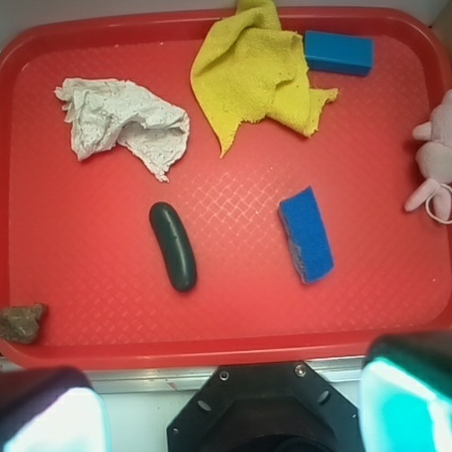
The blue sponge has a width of 32 mm.
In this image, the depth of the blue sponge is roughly 283 mm.
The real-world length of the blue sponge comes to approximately 70 mm.
